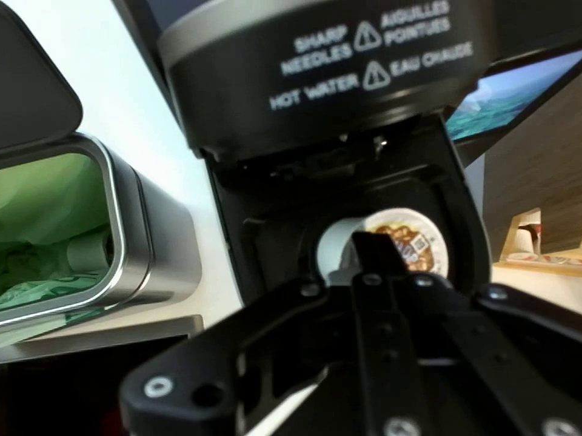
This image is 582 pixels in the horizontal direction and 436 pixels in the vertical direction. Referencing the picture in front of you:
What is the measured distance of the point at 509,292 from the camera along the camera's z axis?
121 mm

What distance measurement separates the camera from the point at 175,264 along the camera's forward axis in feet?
1.299

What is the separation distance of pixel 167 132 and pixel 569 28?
1.437 feet

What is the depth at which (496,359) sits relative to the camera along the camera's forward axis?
90 millimetres

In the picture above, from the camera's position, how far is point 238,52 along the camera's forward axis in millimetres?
110

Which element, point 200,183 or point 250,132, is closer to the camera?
point 250,132

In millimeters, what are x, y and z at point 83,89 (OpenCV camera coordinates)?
(-256, -158, 546)

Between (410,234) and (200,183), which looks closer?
(410,234)

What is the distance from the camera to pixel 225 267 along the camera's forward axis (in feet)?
1.649

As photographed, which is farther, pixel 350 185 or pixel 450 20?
pixel 350 185

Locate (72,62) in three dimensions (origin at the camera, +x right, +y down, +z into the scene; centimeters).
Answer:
(-27.3, -19.5, 55.4)

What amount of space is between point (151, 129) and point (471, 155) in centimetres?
36.6

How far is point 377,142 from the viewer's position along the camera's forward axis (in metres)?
0.199

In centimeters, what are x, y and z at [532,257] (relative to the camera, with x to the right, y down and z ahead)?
(24.7, 4.1, 45.7)

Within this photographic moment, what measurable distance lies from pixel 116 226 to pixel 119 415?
0.232m

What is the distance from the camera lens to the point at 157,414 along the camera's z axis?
0.262ft

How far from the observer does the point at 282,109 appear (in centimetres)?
11.1

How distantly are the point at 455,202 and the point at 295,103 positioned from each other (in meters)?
0.132

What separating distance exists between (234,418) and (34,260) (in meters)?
0.478

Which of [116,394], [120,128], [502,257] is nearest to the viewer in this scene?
[502,257]

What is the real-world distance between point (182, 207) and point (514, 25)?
14.48 inches

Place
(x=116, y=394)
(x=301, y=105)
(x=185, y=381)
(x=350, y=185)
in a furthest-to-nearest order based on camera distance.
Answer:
(x=116, y=394), (x=350, y=185), (x=301, y=105), (x=185, y=381)

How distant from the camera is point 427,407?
0.074 m
